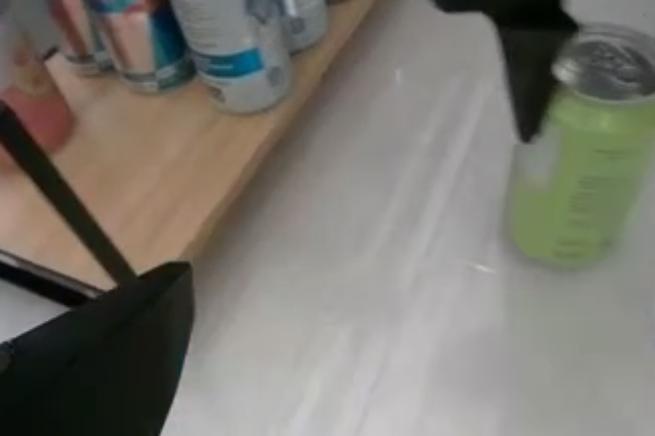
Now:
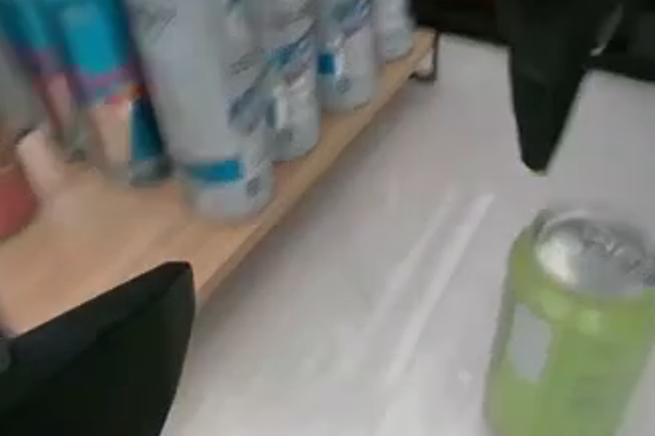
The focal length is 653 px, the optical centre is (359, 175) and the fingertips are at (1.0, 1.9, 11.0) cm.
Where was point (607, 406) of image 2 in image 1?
[613, 210]
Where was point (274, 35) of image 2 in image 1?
out of view
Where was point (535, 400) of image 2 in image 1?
[544, 203]
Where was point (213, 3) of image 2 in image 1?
out of view
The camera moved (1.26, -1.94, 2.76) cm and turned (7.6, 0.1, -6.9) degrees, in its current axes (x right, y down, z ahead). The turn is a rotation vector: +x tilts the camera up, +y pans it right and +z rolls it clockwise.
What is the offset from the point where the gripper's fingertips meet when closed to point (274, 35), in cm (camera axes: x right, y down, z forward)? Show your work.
Same point in image 1: out of view, so can't triangulate
Estimated depth ≈ 35.1 cm
Right of the camera = (x - centre x) · depth / focal length = (274 - 359) · 35.1 / 653 = -4.6 cm
Down from the camera = (y - centre y) · depth / focal length = (35 - 175) · 35.1 / 653 = -7.5 cm
From the fingertips = (right, down, depth) - fingertips = (-4.6, -7.5, 35.1) - (1.0, 1.9, 11.0) = (-5.6, -9.4, 24.1) cm
Between the fingers? no
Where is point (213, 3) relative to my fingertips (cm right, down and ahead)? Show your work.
Same point in image 1: out of view, so can't triangulate
Estimated depth ≈ 28.9 cm
Right of the camera = (x - centre x) · depth / focal length = (213 - 359) · 28.9 / 653 = -6.5 cm
Down from the camera = (y - centre y) · depth / focal length = (3 - 175) · 28.9 / 653 = -7.6 cm
From the fingertips = (right, down, depth) - fingertips = (-6.5, -7.6, 28.9) - (1.0, 1.9, 11.0) = (-7.5, -9.5, 17.9) cm
Between the fingers? no
